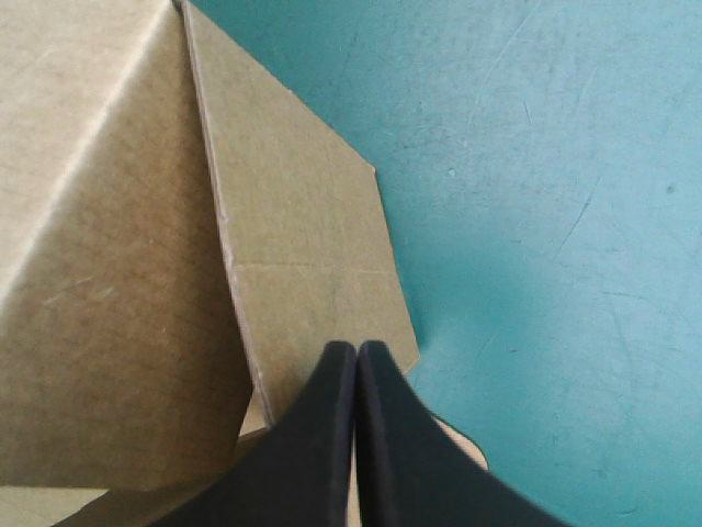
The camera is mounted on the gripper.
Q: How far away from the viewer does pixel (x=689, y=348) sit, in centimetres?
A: Estimated at 25.7 centimetres.
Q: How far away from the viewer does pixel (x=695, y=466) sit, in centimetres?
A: Estimated at 25.7 centimetres.
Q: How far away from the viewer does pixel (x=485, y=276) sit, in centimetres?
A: Estimated at 28.0 centimetres.
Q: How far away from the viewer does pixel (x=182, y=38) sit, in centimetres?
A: Estimated at 11.3 centimetres.
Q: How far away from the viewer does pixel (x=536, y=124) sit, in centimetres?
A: Estimated at 27.2 centimetres.
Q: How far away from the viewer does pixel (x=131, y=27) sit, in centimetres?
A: Estimated at 10.6 centimetres.
